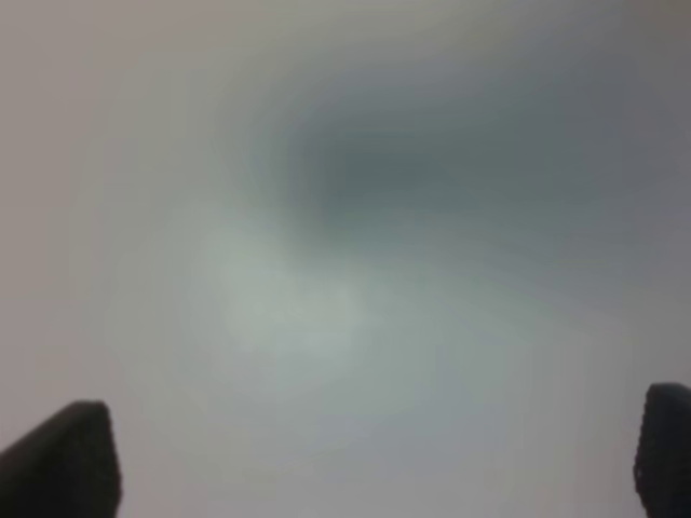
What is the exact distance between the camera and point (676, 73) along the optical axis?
187 millimetres

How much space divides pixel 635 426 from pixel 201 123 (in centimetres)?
16.6

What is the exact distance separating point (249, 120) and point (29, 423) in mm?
131

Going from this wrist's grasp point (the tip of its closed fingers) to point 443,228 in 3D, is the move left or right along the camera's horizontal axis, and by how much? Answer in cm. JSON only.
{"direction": "right", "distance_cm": 2.7}

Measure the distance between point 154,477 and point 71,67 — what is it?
5.42 inches

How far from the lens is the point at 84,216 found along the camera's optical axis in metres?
0.212

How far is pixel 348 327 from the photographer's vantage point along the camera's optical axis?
21.2 centimetres

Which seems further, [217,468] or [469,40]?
[217,468]

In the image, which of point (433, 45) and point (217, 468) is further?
point (217, 468)

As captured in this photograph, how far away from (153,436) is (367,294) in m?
0.090

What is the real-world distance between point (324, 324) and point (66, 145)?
98 mm

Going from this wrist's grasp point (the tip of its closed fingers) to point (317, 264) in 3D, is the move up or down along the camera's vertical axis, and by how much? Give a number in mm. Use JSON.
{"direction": "up", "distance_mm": 28}

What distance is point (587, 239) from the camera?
0.654 ft

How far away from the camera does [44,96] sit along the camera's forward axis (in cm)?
20.4

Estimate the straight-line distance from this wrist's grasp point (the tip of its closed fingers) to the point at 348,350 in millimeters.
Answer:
94

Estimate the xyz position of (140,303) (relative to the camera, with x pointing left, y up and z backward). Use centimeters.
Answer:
(6.8, -1.4, -21.7)

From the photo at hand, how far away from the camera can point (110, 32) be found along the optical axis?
0.198 metres

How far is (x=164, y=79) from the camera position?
20.0 centimetres

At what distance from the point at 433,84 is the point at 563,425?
0.378 feet

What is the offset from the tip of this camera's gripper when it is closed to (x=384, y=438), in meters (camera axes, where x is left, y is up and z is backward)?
(-0.010, -0.030, -0.099)

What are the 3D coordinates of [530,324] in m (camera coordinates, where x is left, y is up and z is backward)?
(-0.057, -0.020, -0.207)

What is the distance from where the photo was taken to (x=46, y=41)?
0.657 feet

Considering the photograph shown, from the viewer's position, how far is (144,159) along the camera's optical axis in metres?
0.206

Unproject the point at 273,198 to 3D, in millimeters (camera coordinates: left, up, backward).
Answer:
(23, 19, -205)
